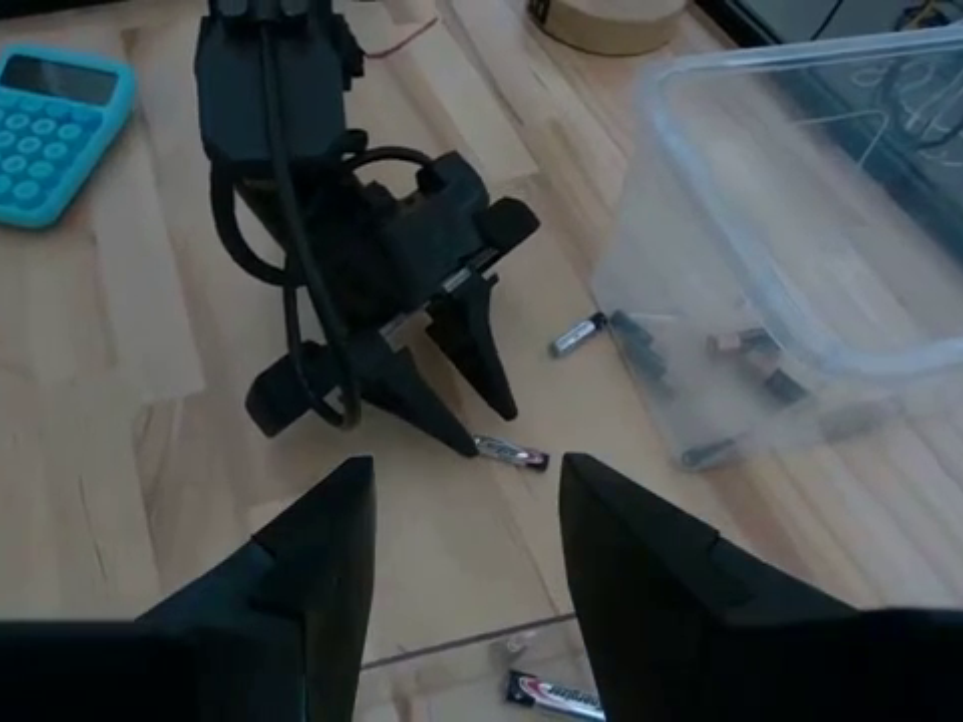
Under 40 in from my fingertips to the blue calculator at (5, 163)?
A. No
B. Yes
B
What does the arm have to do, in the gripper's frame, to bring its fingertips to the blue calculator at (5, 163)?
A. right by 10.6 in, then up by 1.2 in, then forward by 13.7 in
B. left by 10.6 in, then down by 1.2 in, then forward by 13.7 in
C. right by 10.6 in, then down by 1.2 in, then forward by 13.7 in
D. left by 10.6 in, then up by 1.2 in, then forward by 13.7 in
D
